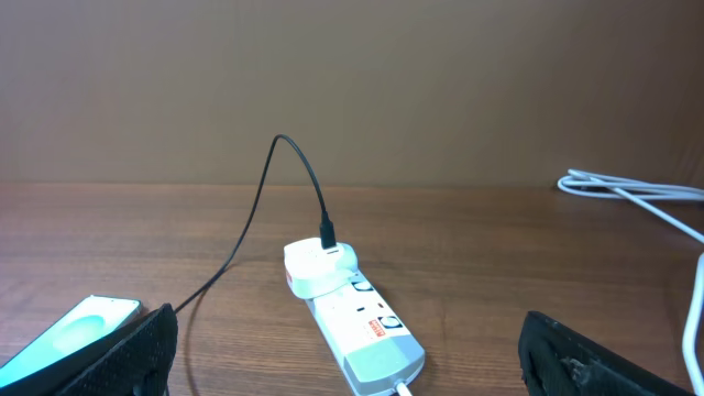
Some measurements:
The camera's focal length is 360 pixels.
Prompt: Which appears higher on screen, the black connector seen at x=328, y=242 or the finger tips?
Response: The black connector seen at x=328, y=242

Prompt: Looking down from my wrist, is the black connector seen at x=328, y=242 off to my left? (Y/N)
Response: Y

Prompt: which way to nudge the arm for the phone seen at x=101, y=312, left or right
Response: Left

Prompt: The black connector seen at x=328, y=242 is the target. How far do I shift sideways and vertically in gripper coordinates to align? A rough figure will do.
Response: 2 centimeters to the left, then 12 centimeters down

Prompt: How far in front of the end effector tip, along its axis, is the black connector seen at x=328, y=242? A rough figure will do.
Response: Roughly 23 centimeters

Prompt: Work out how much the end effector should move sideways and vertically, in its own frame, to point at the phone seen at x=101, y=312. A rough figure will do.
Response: 25 centimeters to the left, then 18 centimeters down

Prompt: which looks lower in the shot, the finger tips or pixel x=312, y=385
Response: Pixel x=312, y=385

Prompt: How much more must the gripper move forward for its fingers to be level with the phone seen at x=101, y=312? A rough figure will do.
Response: Roughly 20 centimeters

